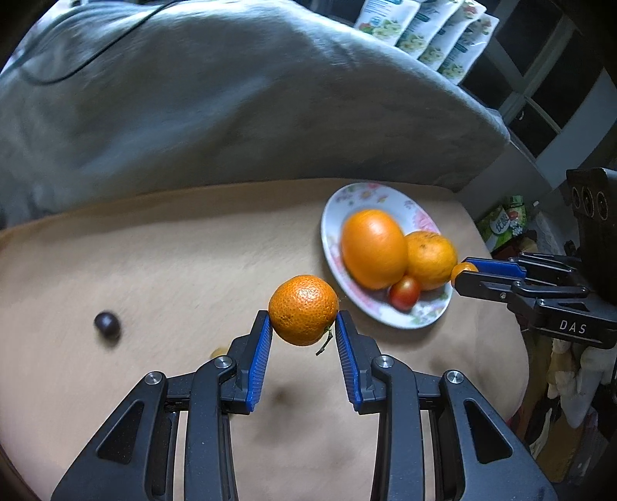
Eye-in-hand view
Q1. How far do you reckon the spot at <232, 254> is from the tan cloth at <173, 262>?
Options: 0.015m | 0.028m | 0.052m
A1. 0.052m

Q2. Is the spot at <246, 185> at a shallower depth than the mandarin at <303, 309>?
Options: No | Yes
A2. No

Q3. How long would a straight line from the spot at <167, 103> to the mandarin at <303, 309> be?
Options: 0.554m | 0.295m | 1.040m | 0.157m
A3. 0.157m

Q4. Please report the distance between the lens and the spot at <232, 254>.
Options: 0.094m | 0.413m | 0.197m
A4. 0.197m

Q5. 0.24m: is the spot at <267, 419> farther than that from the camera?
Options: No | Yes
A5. No

